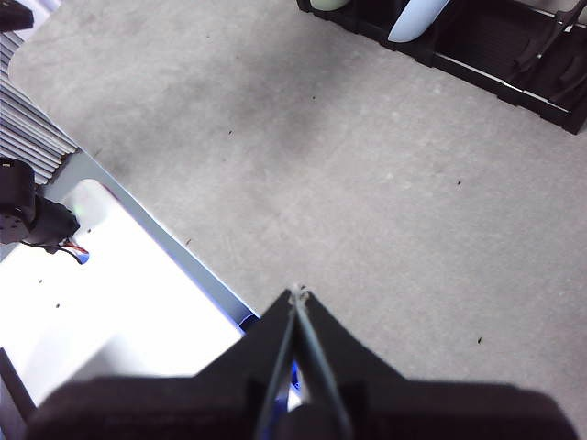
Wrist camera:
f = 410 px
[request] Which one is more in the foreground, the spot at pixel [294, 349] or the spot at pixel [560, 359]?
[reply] The spot at pixel [294, 349]
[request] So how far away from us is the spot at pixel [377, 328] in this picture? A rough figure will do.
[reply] 17 inches
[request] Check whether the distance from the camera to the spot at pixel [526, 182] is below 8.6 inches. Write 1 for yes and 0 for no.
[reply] 0
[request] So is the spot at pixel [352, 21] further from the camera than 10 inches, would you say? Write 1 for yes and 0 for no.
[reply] 1
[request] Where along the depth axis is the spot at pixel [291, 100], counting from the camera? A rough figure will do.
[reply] 22 inches
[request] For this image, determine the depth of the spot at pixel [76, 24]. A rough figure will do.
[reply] 29 inches
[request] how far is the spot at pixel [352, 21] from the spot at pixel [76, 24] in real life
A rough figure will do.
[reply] 20 inches
